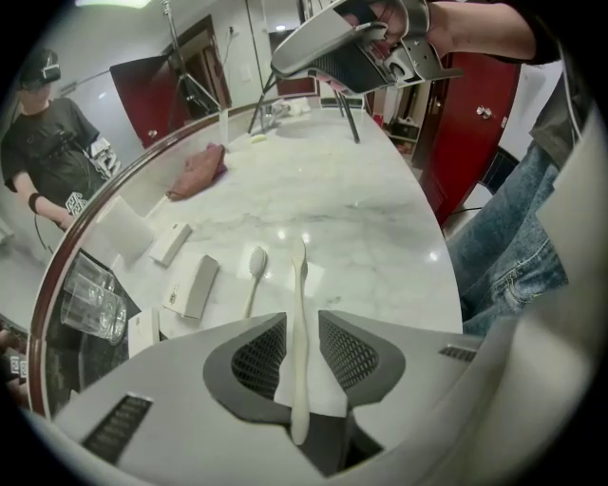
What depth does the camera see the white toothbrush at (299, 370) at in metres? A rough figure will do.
Roughly 0.09 meters.
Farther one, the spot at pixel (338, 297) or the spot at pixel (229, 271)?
The spot at pixel (229, 271).
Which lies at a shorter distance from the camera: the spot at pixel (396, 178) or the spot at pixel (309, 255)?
The spot at pixel (309, 255).
